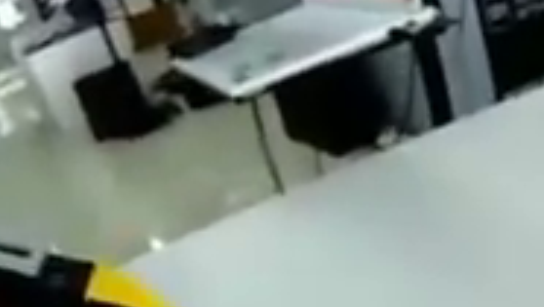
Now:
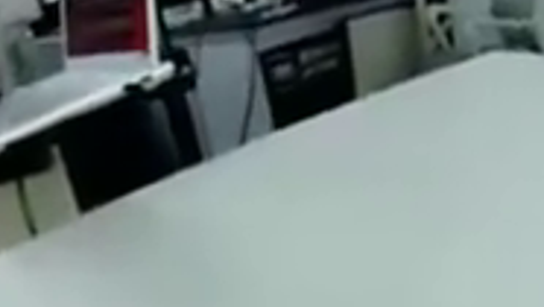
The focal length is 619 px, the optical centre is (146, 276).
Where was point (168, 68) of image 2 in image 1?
[430, 13]
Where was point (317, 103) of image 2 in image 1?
[529, 47]
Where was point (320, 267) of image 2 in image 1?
out of view
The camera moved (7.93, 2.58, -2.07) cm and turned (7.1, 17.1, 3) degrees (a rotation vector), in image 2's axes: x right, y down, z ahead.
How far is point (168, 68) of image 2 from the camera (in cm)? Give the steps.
Match in image 1: (430, 13)
Lens distortion: too large to triangulate
Estimated depth ~ 70.2 cm
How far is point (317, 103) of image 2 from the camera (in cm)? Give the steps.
Match in image 1: (529, 47)
Lens distortion: too large to triangulate
Estimated depth ~ 215.0 cm
